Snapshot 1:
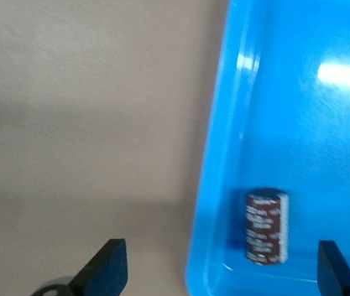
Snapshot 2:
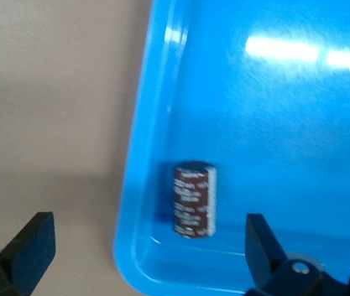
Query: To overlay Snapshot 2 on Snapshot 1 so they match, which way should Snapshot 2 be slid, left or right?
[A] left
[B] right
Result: B
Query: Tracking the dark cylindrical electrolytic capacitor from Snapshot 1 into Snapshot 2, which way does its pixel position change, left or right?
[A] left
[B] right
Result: A
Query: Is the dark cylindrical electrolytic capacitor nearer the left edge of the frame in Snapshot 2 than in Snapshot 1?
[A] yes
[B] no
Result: A
